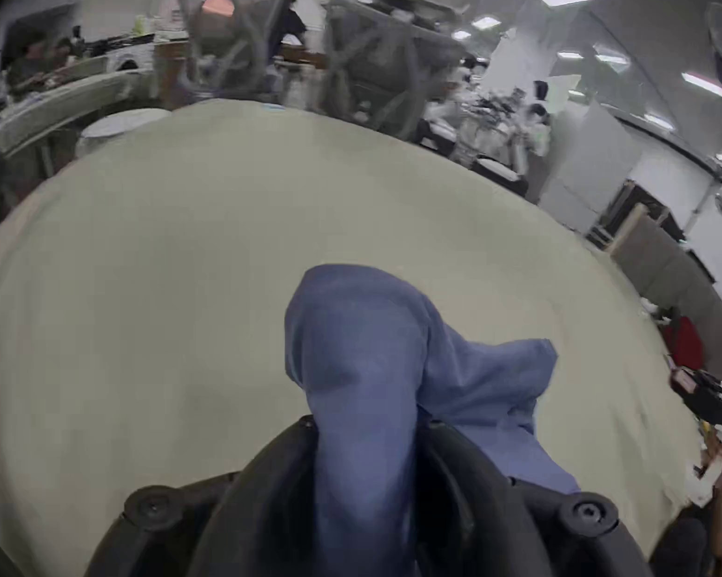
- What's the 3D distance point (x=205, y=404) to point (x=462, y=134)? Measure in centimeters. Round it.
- 410 centimeters
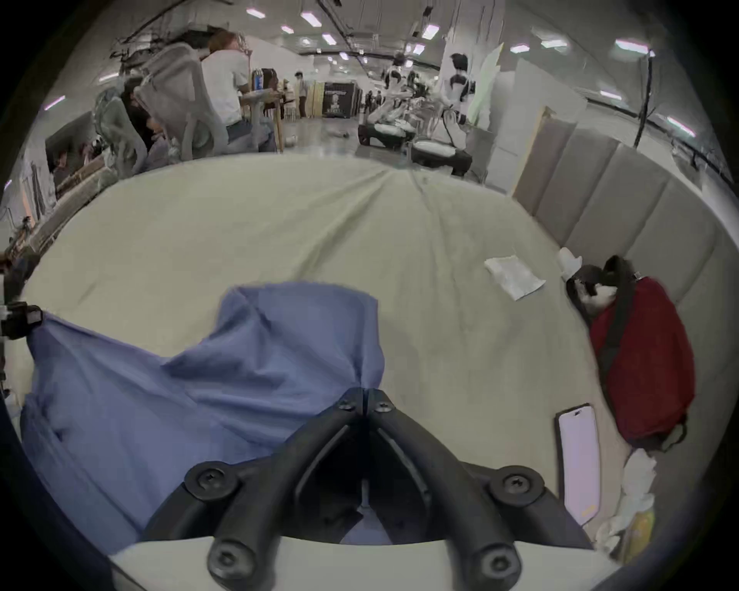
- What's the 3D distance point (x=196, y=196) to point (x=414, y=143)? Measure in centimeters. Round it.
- 253 centimeters
